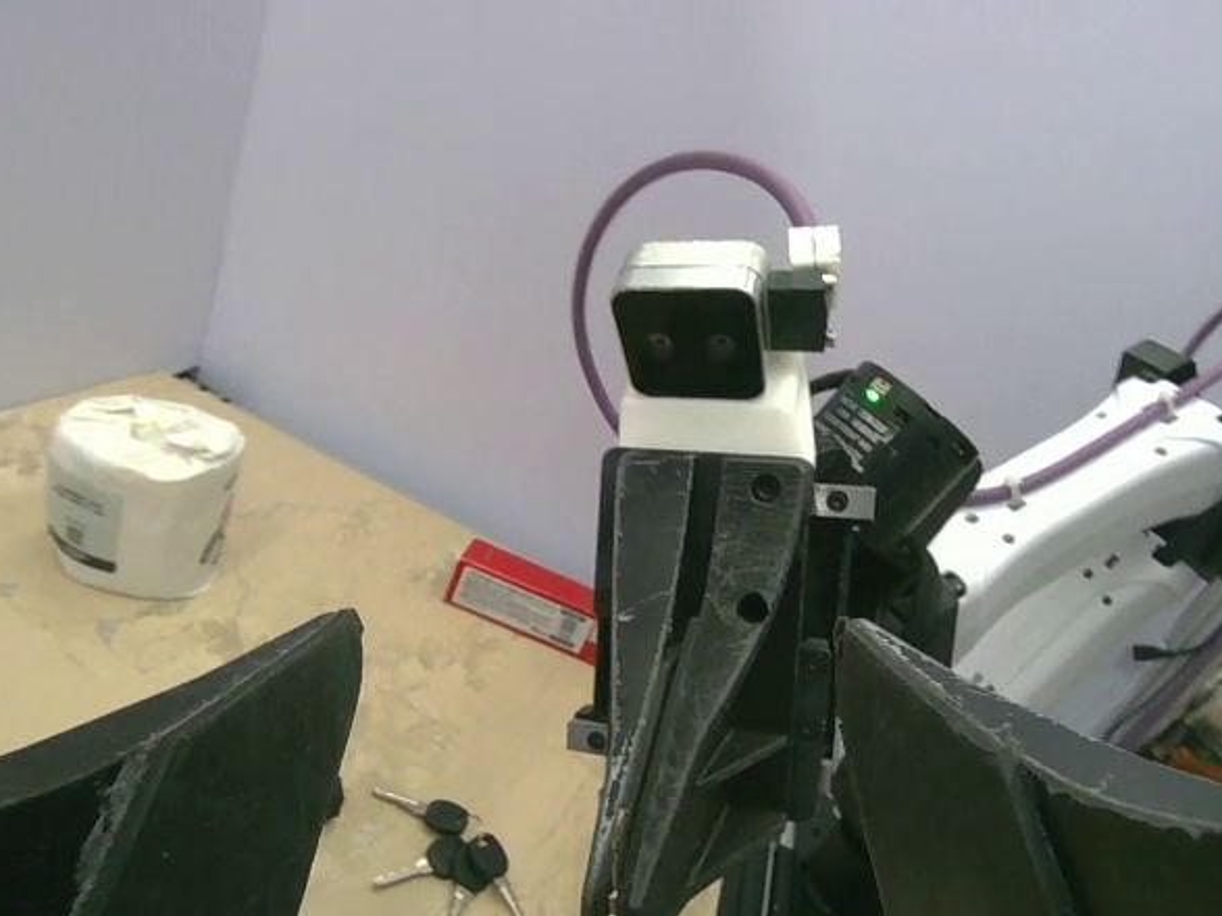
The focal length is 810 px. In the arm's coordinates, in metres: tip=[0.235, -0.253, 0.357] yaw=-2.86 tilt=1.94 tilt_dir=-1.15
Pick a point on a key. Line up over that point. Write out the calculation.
Key: at (452, 846)
Where the gripper would land: below the image
Error right in the image ≈ 0.018 m
Error up in the image ≈ 0.241 m
Image right, in the arm's axes = (cos(yaw), sin(yaw)) = (cos(-2.86), sin(-2.86)) = (-0.961, -0.278)
Image up, in the arm's axes = (-sin(yaw), cos(yaw)) = (0.278, -0.961)
Move = error right · image right + error up · image up = 0.018 · (-0.961, -0.278) + 0.241 · (0.278, -0.961) = (0.050, -0.237) m
New position = tip + move = (0.235, -0.253) + (0.050, -0.237) = (0.285, -0.490) m
Distance to move = √(0.050² + (-0.237)²) = 0.242 m
Lined up before the move (within 0.02 m)? 0.242 ≥ 0.02, so no
